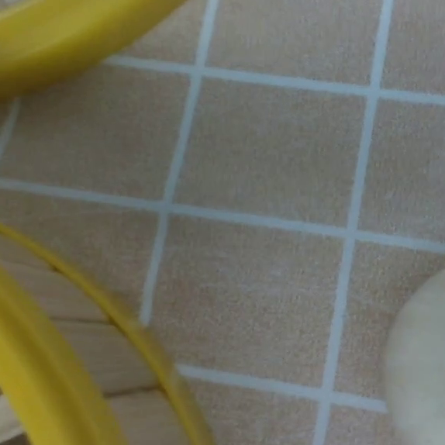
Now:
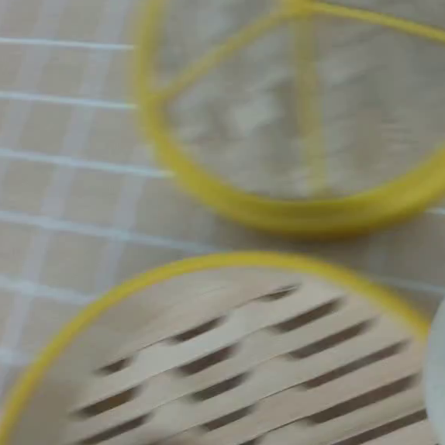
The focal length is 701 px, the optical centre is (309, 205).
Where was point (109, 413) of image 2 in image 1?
out of view
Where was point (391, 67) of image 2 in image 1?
out of view
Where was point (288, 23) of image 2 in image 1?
out of view
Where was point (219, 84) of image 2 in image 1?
out of view
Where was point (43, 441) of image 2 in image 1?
out of view
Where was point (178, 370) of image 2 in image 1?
out of view
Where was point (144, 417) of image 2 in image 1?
out of view
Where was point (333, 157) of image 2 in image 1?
out of view
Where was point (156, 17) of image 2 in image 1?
out of view
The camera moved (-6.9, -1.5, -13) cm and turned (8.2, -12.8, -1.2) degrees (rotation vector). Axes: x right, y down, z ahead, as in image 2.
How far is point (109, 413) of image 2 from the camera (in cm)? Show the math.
Same point in image 1: out of view, so can't triangulate
Estimated depth ≈ 31.8 cm
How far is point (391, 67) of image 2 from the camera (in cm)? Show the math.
Same point in image 1: out of view, so can't triangulate
Estimated depth ≈ 34.4 cm
